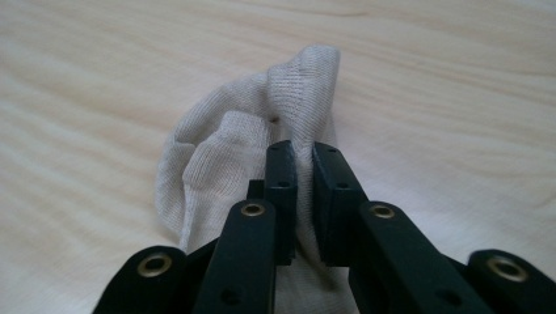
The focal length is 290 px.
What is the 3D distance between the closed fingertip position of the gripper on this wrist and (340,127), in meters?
0.031

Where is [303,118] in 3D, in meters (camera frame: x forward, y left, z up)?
(0.098, -0.009, 0.013)

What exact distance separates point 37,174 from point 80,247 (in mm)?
41

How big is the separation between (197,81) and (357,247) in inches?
4.26

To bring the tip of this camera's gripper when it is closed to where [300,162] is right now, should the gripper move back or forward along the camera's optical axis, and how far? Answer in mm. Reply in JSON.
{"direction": "back", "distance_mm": 19}

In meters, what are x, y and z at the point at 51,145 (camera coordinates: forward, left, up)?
(0.126, 0.101, 0.005)

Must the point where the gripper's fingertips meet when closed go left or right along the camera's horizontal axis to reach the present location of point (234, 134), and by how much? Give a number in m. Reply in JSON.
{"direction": "left", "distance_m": 0.024}

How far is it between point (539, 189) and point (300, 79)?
106mm

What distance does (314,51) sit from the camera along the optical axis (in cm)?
10.0

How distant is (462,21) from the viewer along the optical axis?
0.153 m

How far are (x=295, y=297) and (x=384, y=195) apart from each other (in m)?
0.055

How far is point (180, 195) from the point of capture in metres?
0.094

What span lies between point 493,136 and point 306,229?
0.098m

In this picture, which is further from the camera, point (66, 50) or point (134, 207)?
point (66, 50)

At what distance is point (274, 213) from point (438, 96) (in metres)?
0.109

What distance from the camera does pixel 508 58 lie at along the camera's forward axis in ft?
0.465

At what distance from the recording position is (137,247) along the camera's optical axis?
107 mm

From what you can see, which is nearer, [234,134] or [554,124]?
[234,134]

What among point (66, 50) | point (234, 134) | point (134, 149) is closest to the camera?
point (234, 134)

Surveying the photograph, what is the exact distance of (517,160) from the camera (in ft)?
0.390

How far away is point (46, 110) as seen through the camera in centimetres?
13.4

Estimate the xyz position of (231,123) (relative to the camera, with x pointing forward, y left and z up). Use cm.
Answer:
(10.2, 1.6, 1.2)

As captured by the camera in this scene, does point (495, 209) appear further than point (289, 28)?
No

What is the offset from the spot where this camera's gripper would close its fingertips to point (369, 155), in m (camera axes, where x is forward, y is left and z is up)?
(0.009, -0.030, 0.007)

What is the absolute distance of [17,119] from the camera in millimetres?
132

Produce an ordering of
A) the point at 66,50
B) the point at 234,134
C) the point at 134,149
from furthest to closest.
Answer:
the point at 66,50, the point at 134,149, the point at 234,134

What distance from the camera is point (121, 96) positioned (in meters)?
0.137
